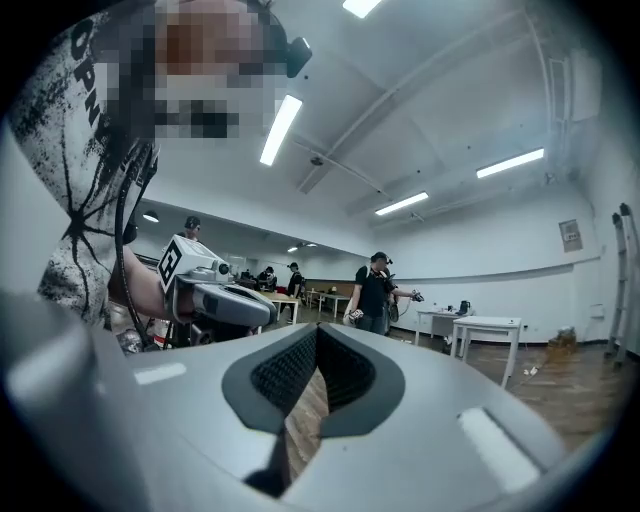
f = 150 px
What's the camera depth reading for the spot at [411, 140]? 192 cm.
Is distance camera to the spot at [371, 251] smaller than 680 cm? Yes.
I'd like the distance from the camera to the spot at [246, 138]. 222 cm.
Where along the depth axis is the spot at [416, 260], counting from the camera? 362 cm.
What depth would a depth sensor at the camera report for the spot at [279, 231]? 346 cm.
